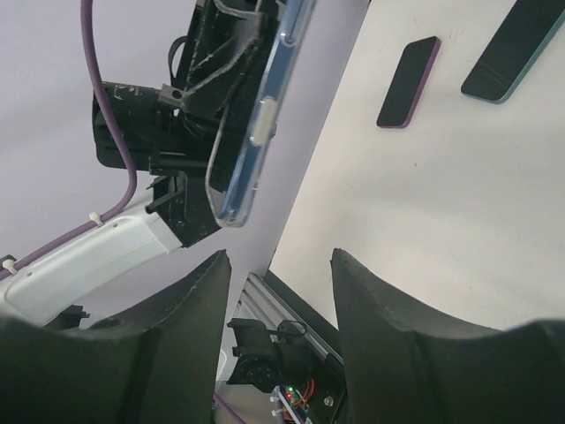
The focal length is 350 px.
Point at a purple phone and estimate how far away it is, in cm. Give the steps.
Pixel: (418, 55)
Endpoints: (390, 127), (425, 39)
Span in pixels = √((425 - 390)² + (127 - 39)²) = 95 px
Physical span ≈ 14.7 cm
Depth = focal length × physical span / span in pixels = 350 × 14.7 / 95 = 54.2 cm
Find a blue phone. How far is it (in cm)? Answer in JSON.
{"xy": [532, 21], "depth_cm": 39.4}
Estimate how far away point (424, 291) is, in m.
0.417
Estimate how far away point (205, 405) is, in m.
0.102
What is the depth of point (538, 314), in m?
0.312
